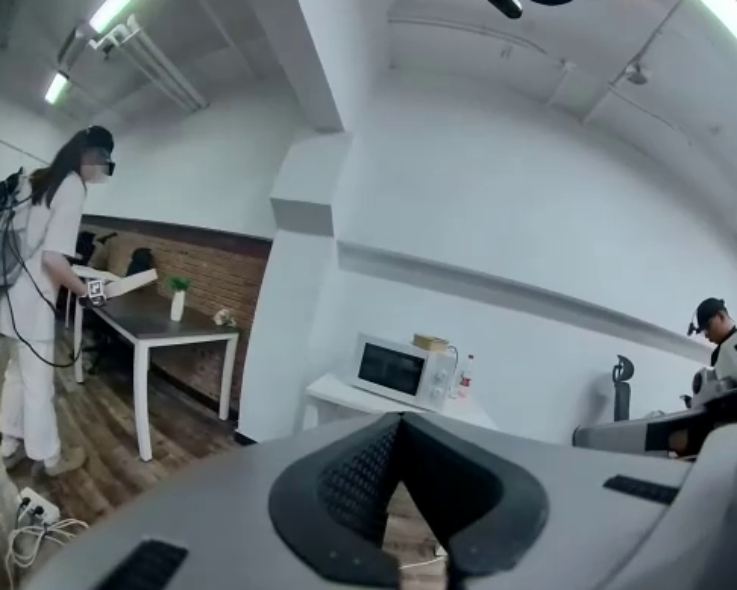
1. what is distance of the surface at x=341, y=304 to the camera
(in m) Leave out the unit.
1.49
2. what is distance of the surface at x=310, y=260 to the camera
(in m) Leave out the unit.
1.37
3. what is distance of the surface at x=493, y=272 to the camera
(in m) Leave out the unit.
1.19
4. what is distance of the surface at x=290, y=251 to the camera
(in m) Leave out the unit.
1.40
